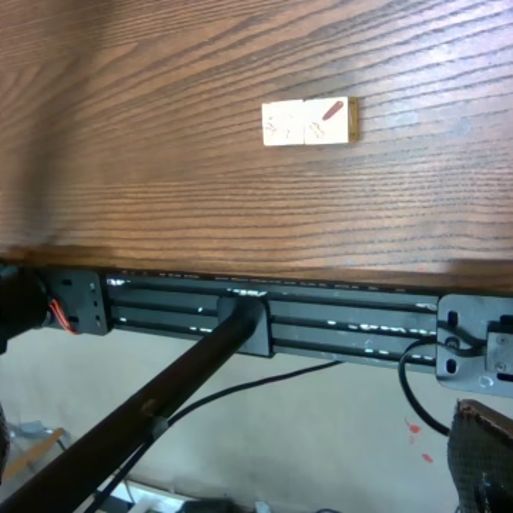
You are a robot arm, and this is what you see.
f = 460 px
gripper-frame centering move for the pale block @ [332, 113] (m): right 0.070 / up 0.029
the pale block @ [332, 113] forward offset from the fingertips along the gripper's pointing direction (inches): 9.7
